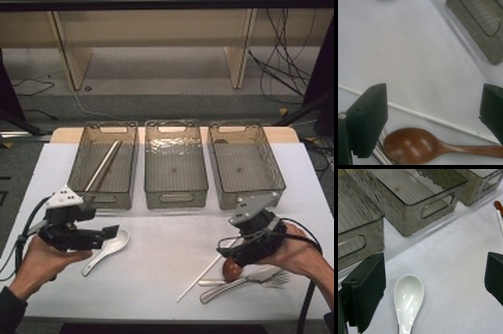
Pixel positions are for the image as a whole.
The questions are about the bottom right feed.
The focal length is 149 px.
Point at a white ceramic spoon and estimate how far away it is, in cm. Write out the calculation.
Location: (407, 302)
Opposite edges: (394, 304), (421, 304)
Apparent size = 421 - 394 = 27 px
True size ≈ 3.8 cm
Depth = focal length * true size / apparent size = 149 * 3.8 / 27 = 21.0 cm
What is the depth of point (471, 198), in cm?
34.7
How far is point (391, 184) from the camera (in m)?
0.364
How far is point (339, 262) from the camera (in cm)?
20.5
